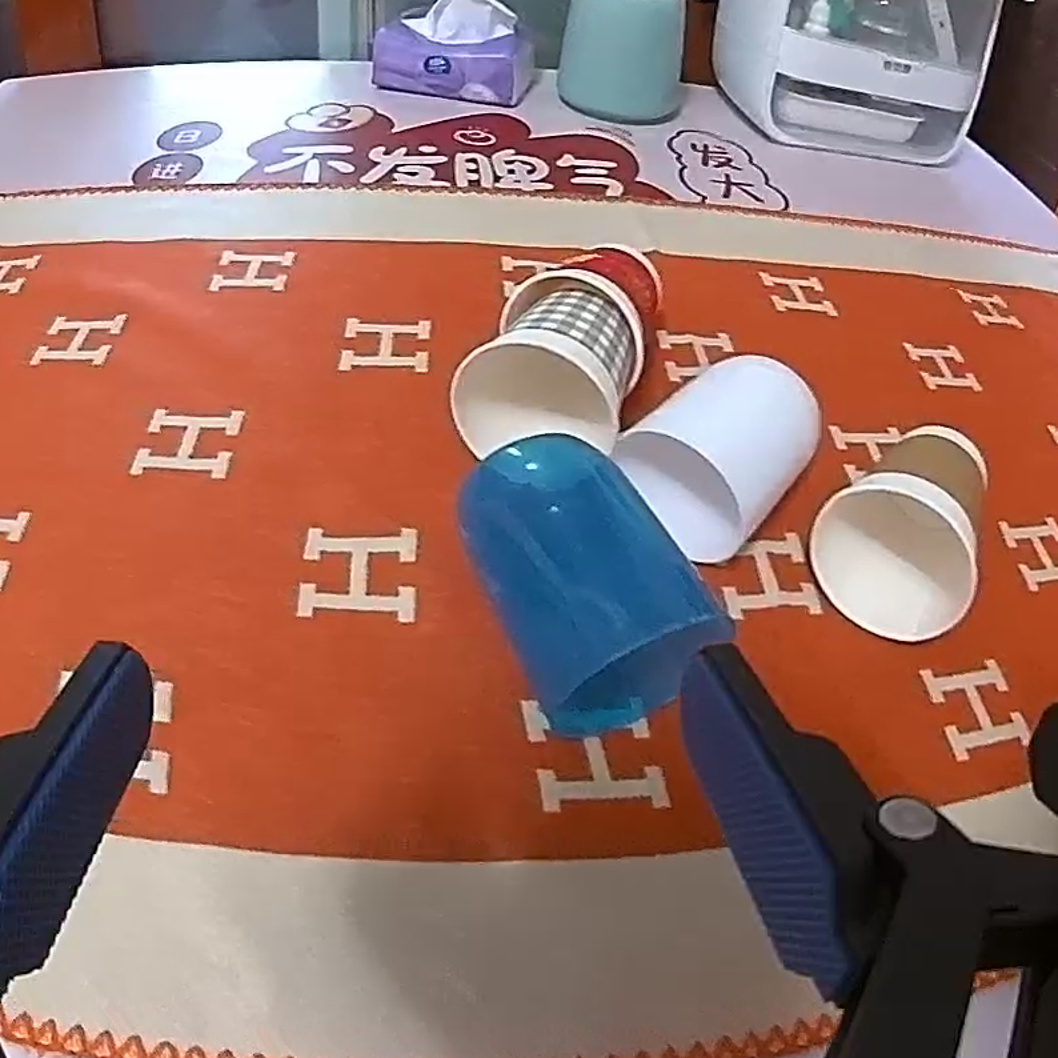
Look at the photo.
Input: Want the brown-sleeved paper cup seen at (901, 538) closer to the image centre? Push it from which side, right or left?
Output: right
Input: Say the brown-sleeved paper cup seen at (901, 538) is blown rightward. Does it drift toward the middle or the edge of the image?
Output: the edge
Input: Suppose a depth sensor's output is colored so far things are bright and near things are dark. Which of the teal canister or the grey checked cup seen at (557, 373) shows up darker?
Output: the grey checked cup
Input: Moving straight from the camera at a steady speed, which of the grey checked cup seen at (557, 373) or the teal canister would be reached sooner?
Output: the grey checked cup
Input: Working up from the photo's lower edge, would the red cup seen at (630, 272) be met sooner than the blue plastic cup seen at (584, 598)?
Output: no
